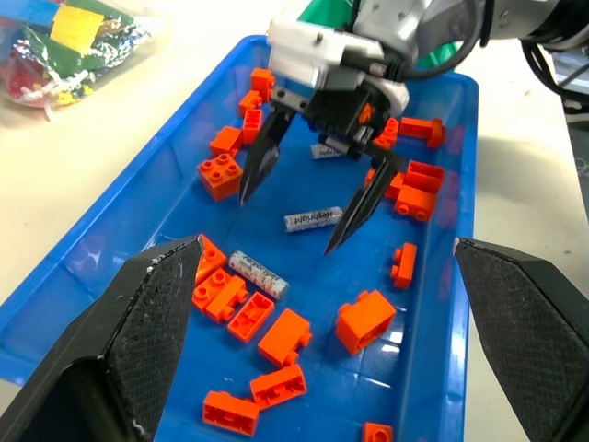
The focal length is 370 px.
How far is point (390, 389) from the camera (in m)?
0.22
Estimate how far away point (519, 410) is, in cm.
7.2
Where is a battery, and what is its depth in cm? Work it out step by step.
Position in the image: (267, 280)
Endpoints: (231, 255), (284, 293)
Span in pixels = √((284 - 231)² + (293 - 255)²) = 65 px
True span ≈ 4.7 cm
Distance = focal length · true span / span in pixels = 370 · 4.7 / 65 = 26.8 cm
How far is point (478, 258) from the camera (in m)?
0.09
